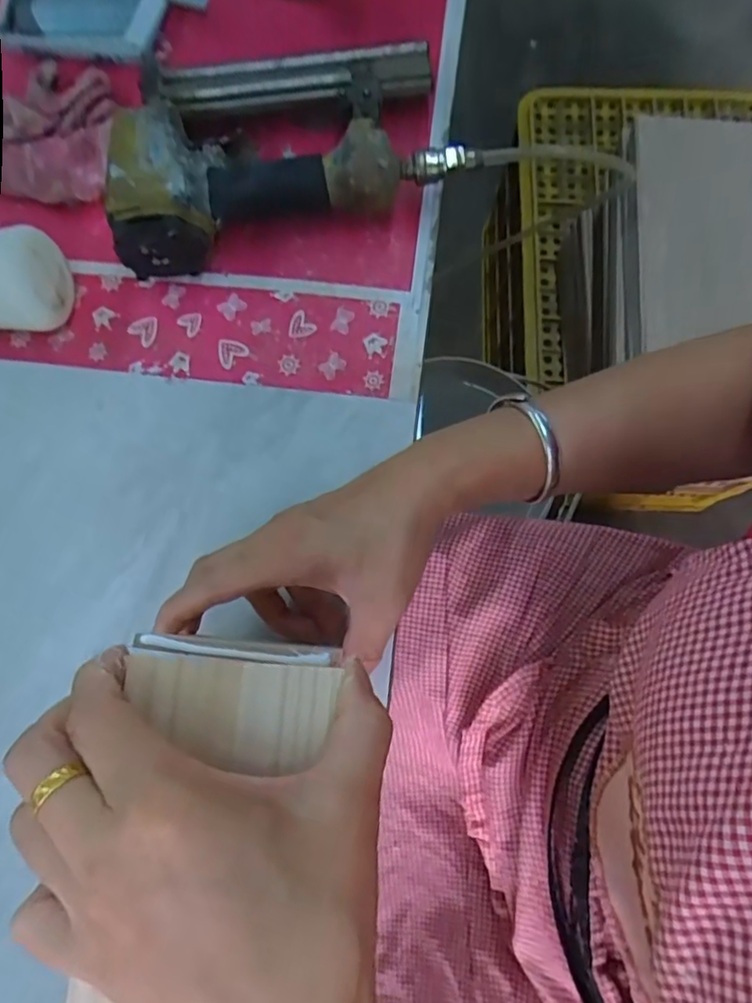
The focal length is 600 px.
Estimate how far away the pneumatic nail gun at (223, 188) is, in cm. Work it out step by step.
Edges: (104, 188), (429, 80)
True span ≈ 24.3 cm
Apparent span = √((429 − 104)² + (188 − 80)²) = 342 px
Distance from the camera = focal length × true span / apparent span = 600 × 24.3 / 342 = 42.6 cm
